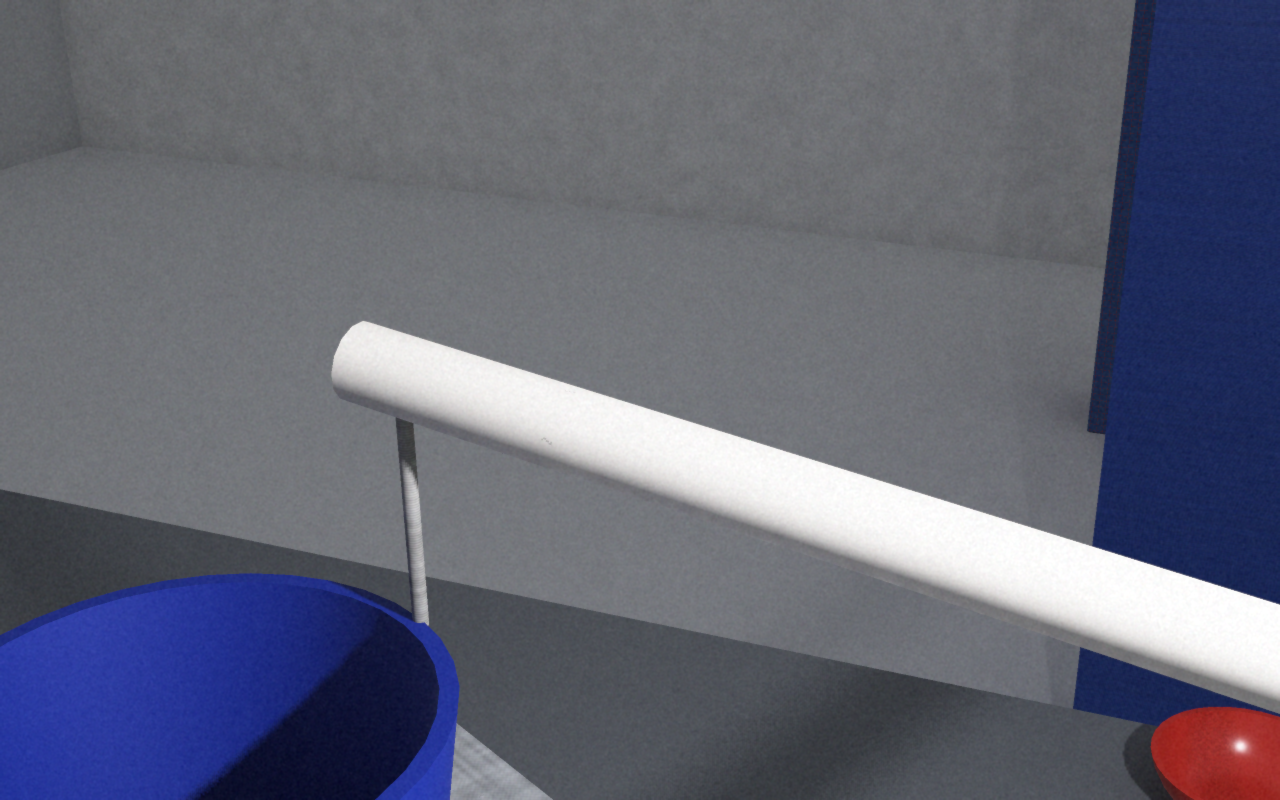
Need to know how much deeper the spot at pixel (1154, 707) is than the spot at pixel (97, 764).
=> 1.41 meters
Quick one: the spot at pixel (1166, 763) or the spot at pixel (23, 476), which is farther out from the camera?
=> the spot at pixel (23, 476)
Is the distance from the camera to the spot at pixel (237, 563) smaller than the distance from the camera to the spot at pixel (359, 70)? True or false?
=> true
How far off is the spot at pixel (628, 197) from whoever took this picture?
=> 4.04 meters
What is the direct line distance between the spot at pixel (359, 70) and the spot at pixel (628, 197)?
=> 0.89 meters
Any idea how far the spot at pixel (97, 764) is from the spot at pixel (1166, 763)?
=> 0.54 meters
